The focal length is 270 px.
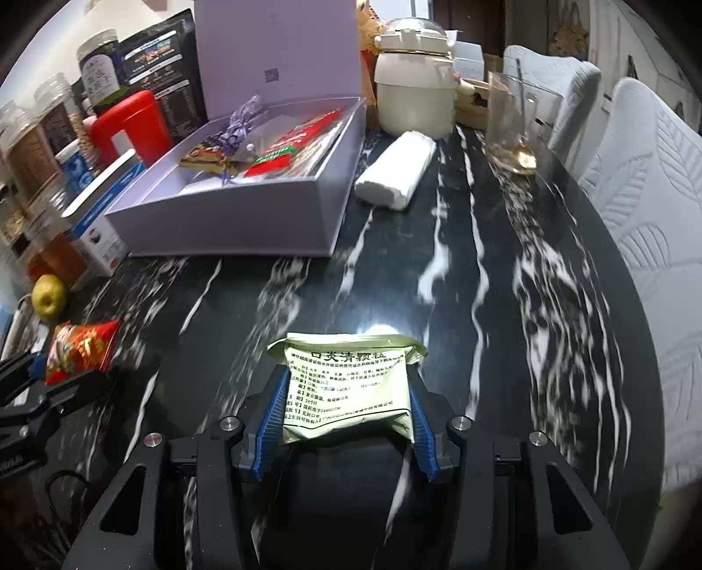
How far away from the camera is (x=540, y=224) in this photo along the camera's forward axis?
185 millimetres

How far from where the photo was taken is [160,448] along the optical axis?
0.183 ft

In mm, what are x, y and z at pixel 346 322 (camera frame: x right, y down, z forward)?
(0, 13, 148)

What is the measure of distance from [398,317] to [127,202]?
277 millimetres

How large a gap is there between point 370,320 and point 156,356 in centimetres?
14.2

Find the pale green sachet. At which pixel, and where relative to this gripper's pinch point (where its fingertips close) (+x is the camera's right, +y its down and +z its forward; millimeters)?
(349,386), offset (0, -3, -30)

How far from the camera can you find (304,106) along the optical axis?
270mm

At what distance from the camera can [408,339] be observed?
117 mm

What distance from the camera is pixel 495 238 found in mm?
177

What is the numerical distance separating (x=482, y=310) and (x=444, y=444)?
100mm

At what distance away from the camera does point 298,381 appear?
104 millimetres

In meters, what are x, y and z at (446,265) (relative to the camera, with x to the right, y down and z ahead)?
(0.065, -0.022, 0.165)

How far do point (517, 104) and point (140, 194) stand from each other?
15.71 inches

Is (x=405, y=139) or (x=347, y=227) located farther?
(x=405, y=139)

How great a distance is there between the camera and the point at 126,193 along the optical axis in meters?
0.191

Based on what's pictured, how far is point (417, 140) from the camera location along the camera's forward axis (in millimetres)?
241

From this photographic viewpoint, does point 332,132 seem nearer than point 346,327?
No

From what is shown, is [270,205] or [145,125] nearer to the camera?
[270,205]
